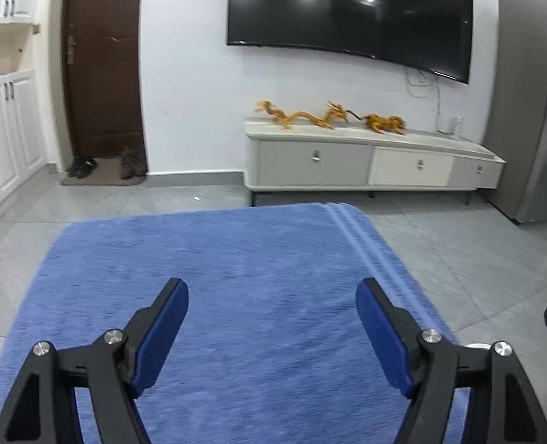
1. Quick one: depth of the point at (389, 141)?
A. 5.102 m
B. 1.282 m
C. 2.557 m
B
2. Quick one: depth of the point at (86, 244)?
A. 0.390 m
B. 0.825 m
A
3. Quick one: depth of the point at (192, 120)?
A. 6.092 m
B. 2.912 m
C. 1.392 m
C
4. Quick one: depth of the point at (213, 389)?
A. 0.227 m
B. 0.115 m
A
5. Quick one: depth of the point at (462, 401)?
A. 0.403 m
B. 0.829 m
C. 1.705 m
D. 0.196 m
D
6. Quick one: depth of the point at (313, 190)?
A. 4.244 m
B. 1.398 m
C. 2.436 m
B
